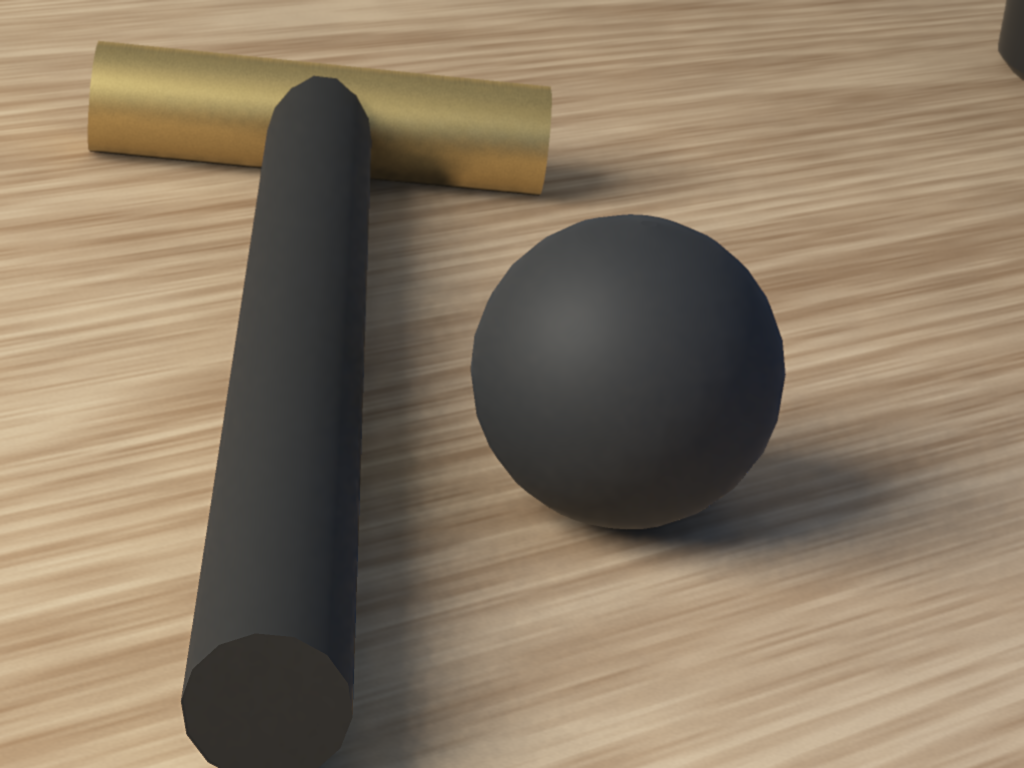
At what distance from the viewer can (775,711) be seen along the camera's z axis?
1.435 feet

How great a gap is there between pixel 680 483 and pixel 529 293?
0.139 feet

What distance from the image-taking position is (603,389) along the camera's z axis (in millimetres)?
461

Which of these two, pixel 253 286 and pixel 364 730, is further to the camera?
pixel 253 286

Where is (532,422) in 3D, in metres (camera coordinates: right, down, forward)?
(0.004, 0.007, 0.468)

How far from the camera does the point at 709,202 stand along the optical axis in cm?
67.6

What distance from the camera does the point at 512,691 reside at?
1.421 feet

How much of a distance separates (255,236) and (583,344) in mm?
121

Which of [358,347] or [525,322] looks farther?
[358,347]

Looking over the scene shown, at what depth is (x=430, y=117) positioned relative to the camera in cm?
64.8

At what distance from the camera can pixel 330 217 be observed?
55.8cm

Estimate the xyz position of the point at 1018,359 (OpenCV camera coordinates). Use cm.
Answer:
(11.2, -0.5, 59.9)

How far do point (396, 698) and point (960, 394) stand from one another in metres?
0.193

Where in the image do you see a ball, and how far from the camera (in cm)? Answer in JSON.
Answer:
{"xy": [628, 371], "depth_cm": 46.0}

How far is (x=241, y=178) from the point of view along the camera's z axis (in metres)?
0.652

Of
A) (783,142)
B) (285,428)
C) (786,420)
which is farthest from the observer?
(783,142)

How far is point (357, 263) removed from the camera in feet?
1.799
